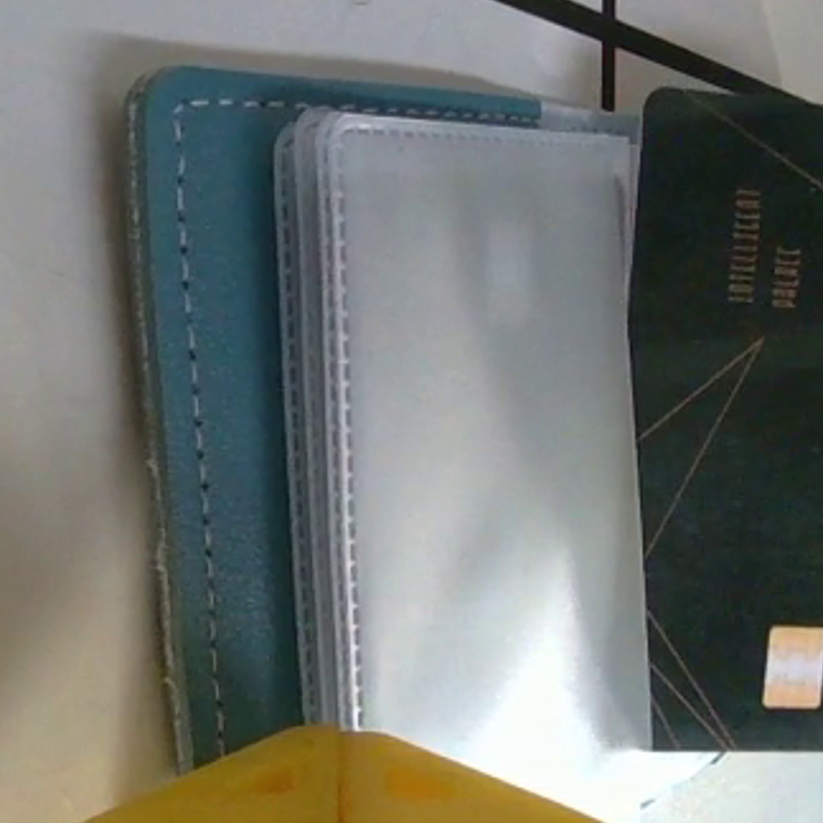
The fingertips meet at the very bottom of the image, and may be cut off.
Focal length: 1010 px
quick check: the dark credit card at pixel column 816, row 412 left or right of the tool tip right
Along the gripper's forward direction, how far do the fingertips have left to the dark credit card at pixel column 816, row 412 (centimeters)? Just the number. 4.9
